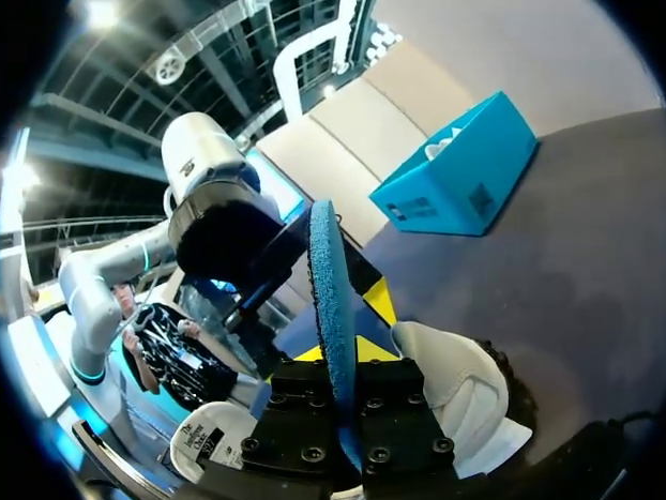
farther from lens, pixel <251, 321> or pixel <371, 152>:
pixel <371, 152>
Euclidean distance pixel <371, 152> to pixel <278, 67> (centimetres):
340.7
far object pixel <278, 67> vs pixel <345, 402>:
pixel <278, 67>
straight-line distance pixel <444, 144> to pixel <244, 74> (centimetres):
520.6
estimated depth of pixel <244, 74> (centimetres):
352.1
